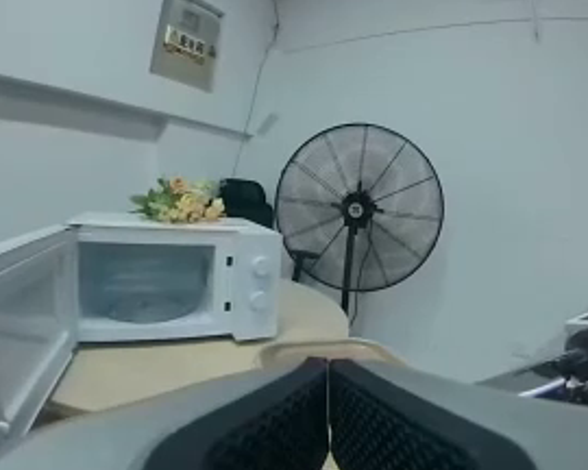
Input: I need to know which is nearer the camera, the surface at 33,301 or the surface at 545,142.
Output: The surface at 33,301 is closer to the camera.
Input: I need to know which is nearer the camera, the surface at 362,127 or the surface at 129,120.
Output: The surface at 362,127 is closer to the camera.
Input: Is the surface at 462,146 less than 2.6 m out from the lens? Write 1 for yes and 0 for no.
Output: 1
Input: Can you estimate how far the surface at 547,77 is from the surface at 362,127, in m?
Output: 1.05 m or so.
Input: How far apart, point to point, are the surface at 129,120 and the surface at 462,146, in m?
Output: Estimated: 1.83 m.
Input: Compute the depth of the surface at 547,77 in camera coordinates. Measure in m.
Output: Looks like 1.29 m.
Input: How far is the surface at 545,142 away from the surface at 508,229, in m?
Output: ~0.49 m
